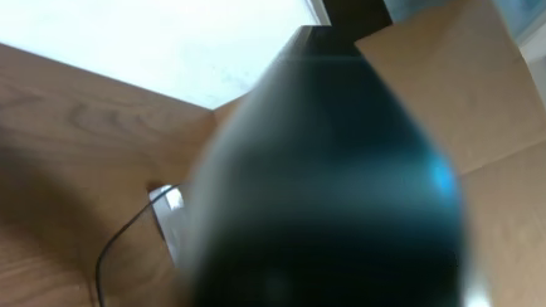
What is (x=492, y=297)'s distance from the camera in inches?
35.90

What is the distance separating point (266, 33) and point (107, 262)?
0.507m

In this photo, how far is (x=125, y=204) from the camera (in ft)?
2.088

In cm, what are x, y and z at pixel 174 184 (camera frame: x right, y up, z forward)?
(-18.3, -5.8, 80.1)

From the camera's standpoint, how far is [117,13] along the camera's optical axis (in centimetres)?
57.7

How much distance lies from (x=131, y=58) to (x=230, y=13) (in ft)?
0.597

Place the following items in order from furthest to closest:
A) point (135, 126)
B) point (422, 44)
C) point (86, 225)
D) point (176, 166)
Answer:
point (422, 44) > point (176, 166) > point (135, 126) > point (86, 225)

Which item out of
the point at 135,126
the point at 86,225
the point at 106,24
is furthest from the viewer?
the point at 135,126

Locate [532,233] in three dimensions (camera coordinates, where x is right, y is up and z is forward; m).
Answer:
(0.614, -0.190, 0.894)

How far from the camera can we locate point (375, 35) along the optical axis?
1.021 meters

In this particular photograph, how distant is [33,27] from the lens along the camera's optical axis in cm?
53.9

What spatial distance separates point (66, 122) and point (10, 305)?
0.261 m

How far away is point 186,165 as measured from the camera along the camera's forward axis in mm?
887

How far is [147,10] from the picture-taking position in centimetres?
59.6

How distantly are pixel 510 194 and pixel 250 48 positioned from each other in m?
0.689

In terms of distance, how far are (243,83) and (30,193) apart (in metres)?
0.660

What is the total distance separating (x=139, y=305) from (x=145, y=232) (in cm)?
11.8

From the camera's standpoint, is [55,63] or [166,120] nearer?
[55,63]

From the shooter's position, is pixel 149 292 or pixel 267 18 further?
pixel 267 18

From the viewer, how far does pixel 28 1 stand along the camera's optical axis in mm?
494

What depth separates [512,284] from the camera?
35.50 inches

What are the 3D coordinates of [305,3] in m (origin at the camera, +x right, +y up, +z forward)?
(0.062, 0.283, 0.766)

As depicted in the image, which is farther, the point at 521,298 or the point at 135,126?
the point at 521,298
